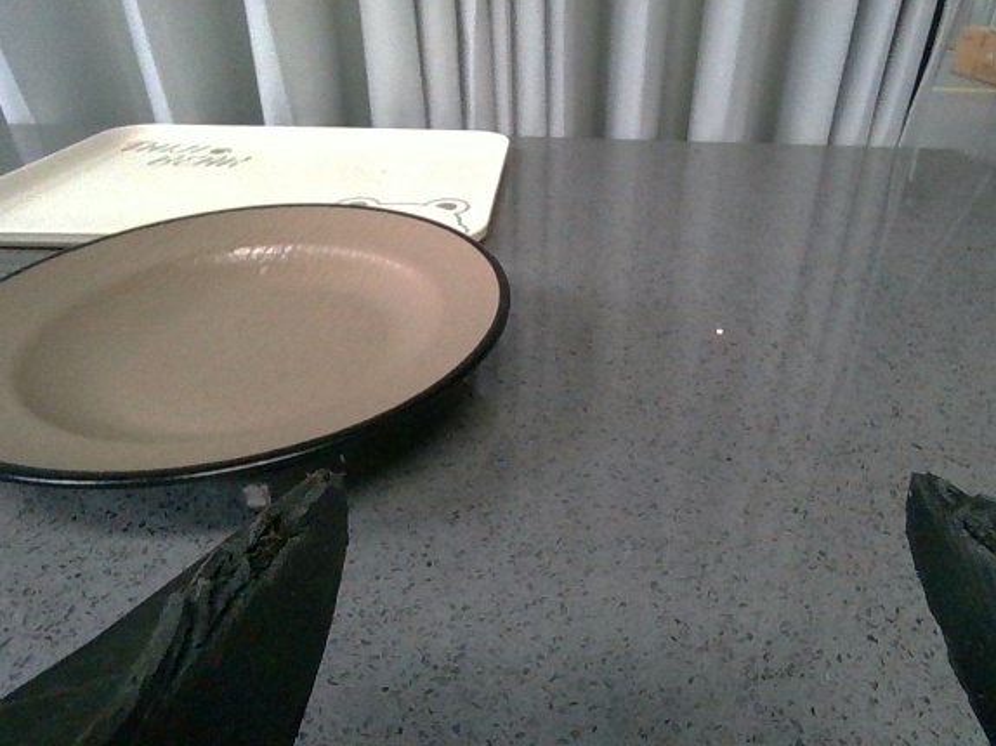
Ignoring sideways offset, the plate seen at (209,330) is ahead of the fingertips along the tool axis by 204mm.
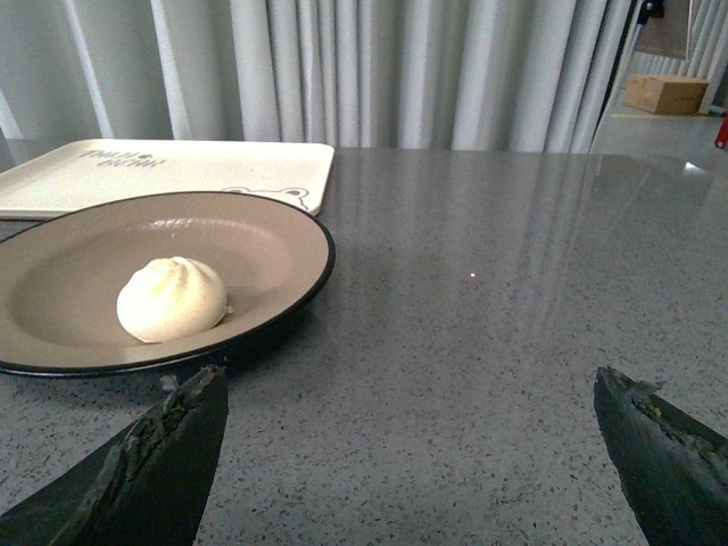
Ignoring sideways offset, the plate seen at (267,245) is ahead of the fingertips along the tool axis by 226mm.
